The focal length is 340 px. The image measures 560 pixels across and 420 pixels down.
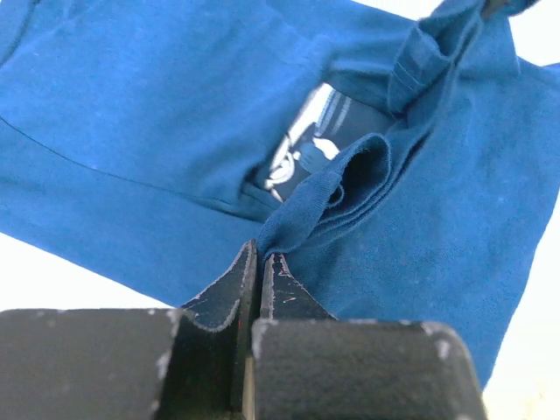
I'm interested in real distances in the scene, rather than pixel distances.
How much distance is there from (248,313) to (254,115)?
0.173 metres

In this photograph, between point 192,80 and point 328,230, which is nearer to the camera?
point 328,230

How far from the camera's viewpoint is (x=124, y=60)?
0.250 m

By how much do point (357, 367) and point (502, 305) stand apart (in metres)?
0.227

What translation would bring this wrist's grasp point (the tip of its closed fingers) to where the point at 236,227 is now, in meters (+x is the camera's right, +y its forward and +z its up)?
(-0.021, 0.072, 0.008)

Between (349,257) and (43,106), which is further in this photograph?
(43,106)

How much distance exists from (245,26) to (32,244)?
21.4 cm

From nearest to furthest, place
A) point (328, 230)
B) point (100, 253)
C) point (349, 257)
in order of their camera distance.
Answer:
point (328, 230) < point (349, 257) < point (100, 253)

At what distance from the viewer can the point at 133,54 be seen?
250 mm

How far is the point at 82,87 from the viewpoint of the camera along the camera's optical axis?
9.72 inches

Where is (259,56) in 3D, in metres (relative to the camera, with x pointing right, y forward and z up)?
(-0.014, 0.247, 0.113)

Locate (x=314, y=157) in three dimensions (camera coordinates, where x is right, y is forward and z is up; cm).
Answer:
(2.5, 23.6, 3.8)

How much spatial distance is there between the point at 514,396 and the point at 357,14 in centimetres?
27.9

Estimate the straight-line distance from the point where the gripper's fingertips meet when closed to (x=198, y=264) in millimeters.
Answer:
87

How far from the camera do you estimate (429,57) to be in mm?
144

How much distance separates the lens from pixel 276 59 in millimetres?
246

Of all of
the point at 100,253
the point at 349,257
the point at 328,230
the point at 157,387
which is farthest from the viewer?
the point at 100,253

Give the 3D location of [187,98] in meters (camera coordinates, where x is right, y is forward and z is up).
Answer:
(-0.064, 0.241, 0.080)

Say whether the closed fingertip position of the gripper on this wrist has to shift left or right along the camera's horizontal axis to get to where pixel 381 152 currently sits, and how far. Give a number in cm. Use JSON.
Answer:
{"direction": "right", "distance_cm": 4.9}

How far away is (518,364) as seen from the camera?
0.215m

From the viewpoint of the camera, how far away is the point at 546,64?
245 millimetres

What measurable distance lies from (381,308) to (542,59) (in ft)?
0.708

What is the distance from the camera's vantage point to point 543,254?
0.225 m

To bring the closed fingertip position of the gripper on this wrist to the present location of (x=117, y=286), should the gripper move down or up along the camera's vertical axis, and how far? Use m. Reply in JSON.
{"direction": "down", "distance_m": 0.032}

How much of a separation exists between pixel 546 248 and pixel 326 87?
0.603 ft

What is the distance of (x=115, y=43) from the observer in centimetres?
25.2

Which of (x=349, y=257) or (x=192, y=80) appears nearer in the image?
(x=349, y=257)
